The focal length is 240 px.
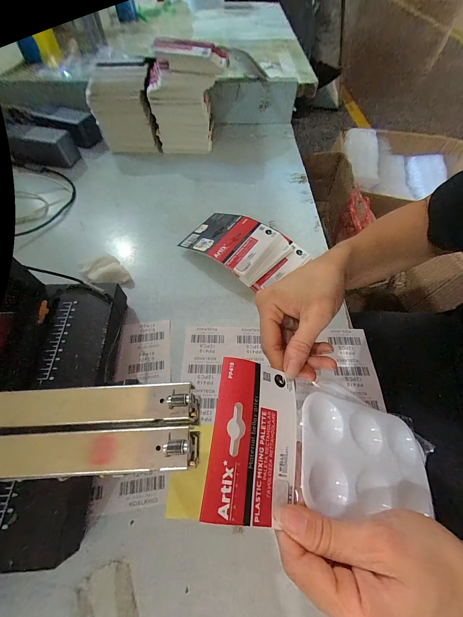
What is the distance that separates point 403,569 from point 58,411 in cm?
22.5

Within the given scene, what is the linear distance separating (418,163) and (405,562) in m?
1.328

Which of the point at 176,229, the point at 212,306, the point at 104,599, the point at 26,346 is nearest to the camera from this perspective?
the point at 104,599

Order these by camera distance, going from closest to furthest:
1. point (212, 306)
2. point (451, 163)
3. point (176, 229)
point (212, 306) → point (176, 229) → point (451, 163)

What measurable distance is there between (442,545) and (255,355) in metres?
0.209

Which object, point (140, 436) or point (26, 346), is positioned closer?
point (140, 436)

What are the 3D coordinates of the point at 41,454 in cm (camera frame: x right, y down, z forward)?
(-12.6, 9.7, 16.1)

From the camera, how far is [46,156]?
49.0 cm

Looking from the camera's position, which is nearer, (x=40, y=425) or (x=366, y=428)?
(x=40, y=425)

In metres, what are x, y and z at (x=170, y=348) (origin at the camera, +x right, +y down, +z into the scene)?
(-0.079, 0.051, 0.314)

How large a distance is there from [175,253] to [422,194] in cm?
112.3

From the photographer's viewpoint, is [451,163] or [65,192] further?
[451,163]

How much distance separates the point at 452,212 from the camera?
263 millimetres

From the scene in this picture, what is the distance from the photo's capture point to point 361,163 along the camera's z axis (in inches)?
39.19

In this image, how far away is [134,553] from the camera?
8.52 inches

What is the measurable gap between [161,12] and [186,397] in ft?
4.624

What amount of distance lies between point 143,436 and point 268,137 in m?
0.684

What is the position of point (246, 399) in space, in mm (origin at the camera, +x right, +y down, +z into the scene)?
(11, 66, 177)

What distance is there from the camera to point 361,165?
99.9 centimetres

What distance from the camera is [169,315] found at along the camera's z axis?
0.337 metres

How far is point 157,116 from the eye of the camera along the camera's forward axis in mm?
487

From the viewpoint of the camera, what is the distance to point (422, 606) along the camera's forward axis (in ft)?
0.373

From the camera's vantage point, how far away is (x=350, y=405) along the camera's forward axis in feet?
0.695
